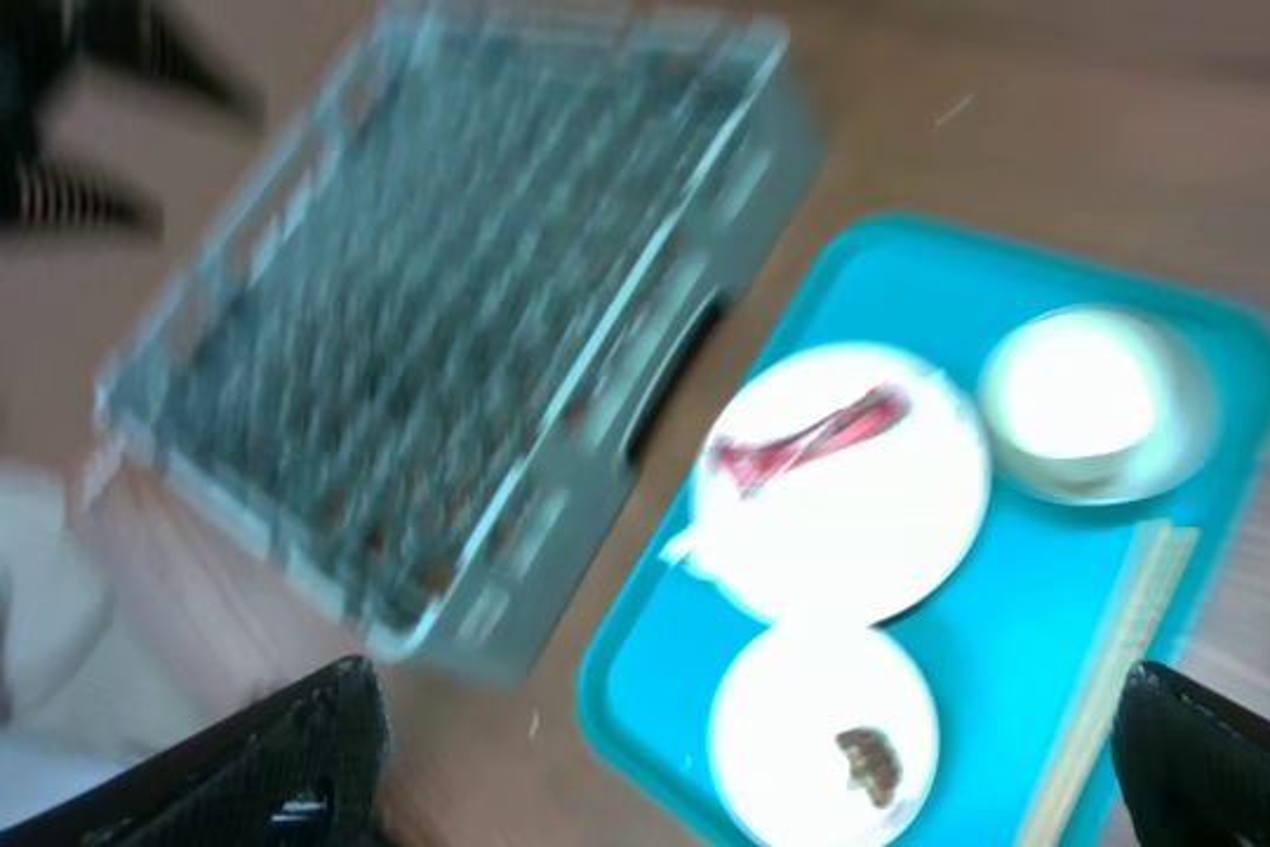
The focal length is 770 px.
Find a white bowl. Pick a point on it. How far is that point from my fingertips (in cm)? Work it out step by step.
Where the fingertips would meet: at (744, 700), depth ≈ 9.5 cm
White bowl: at (817, 683), depth ≈ 43.5 cm
Ahead = object depth - fingertip depth = 43.5 - 9.5 = 34.0 cm
Right of the fingertips ≈ 4.1 cm
Down from the fingertips ≈ 11.6 cm
Distance = √(ahead² + right² + down²) = √(34.0² + 4.1² + 11.6²) = 36.2 cm
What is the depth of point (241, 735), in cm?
7.1
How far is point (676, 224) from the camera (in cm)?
51.3
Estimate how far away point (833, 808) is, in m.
0.41
